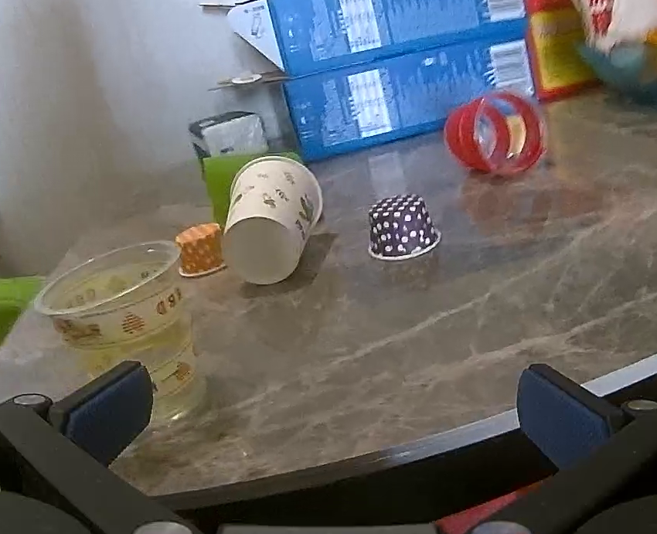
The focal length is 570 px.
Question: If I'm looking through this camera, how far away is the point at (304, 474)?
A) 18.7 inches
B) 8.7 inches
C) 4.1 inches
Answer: B) 8.7 inches

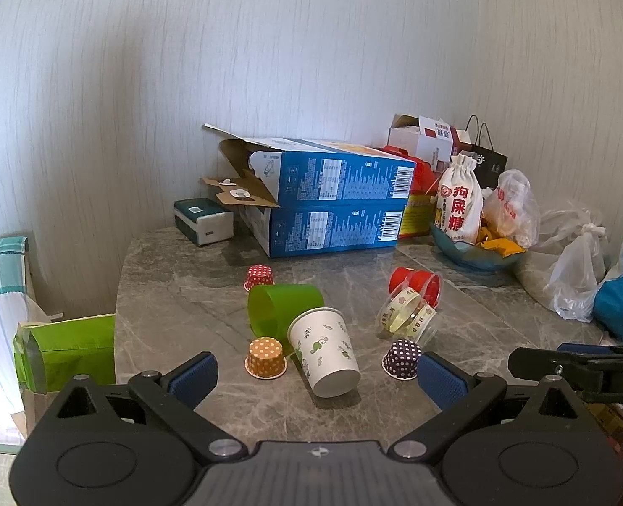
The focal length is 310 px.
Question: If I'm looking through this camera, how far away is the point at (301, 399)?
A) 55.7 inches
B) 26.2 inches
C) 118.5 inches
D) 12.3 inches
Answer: D) 12.3 inches

